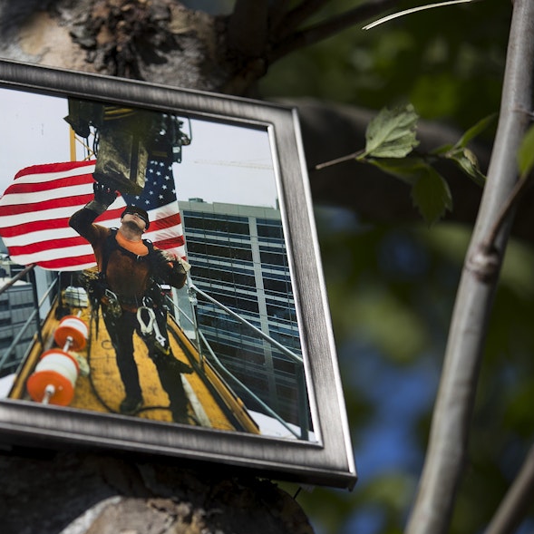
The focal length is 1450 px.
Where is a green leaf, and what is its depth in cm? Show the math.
Location: (432, 195)
Endpoints: (428, 166), (434, 222)
Apparent span = sqrt((434 - 428)^2 + (222 - 166)^2) = 56 px
Physical span ≈ 3.1 cm
Distance from the camera = focal length * physical span / apparent span = 1450 * 3.1 / 56 = 80.3 cm
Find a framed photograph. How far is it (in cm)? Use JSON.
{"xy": [127, 273], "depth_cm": 69.8}
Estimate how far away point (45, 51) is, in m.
0.844
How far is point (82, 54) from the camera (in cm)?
83.9
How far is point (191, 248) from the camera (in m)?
0.721
